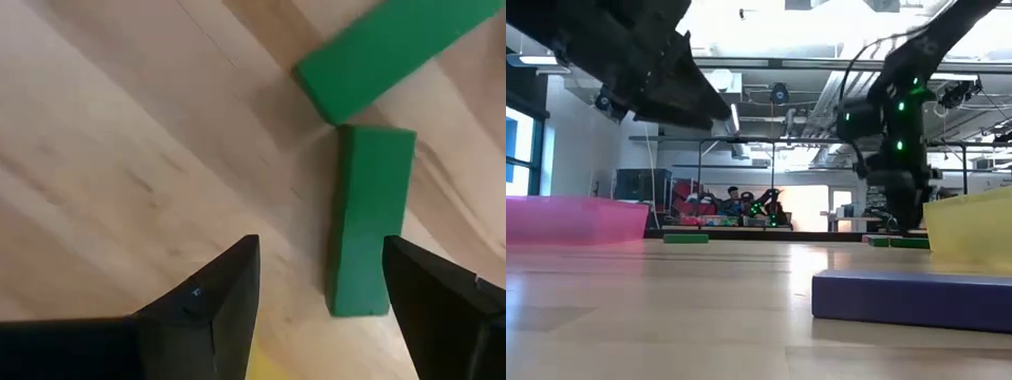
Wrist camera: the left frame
Horizontal alignment with the green block @ (362, 215) requires moving which way, left or right? Return JSON. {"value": "right"}
how far till the fingertips are even with the green block @ (362, 215)
(in centimeters) A rough figure will do. Return JSON. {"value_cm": 3}
